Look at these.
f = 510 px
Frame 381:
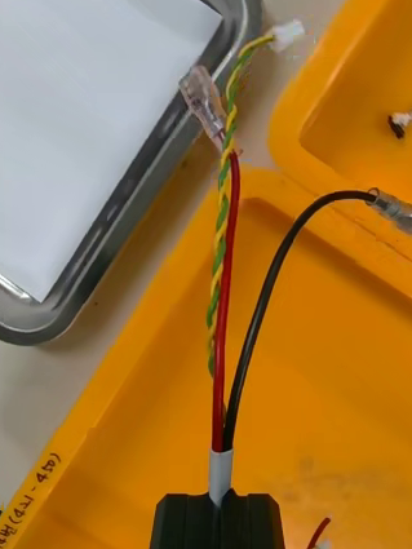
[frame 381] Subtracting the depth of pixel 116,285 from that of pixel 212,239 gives -3.1 inches.
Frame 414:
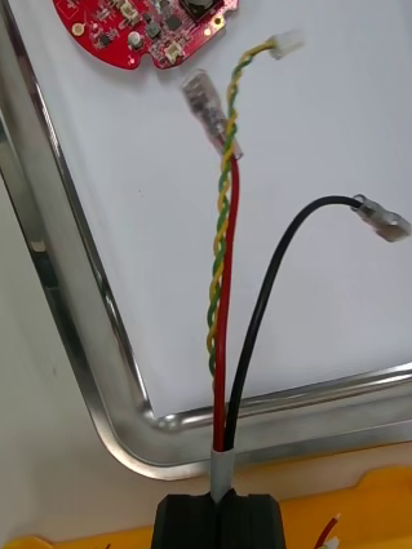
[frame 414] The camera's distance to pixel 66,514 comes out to 13.4 inches.
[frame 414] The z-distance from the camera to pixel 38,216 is 10.5 inches.
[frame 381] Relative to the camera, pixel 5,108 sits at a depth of 12.3 inches.
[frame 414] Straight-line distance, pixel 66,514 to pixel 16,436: 2.5 inches.
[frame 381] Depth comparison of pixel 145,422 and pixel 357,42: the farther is pixel 145,422.
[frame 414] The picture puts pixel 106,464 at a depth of 12.9 inches.
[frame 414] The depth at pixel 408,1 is 9.1 inches.
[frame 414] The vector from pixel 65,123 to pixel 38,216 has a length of 2.1 inches.
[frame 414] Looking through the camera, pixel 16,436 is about 13.2 inches away.
